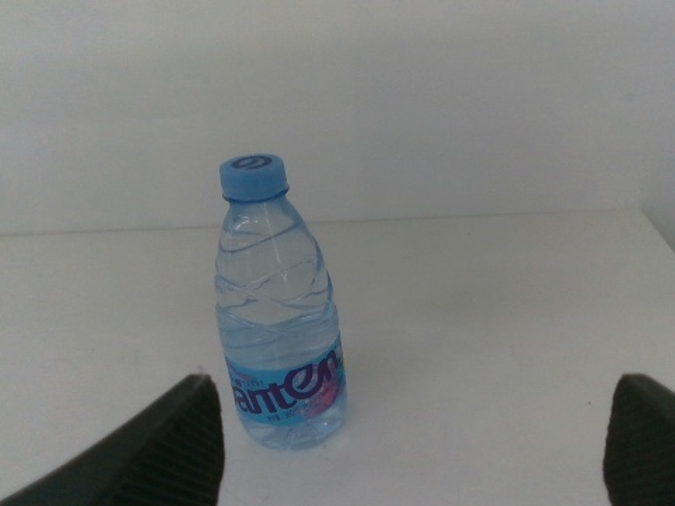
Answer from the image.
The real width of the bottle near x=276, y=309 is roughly 6.2 cm.
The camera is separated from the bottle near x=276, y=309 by 32.4 cm.
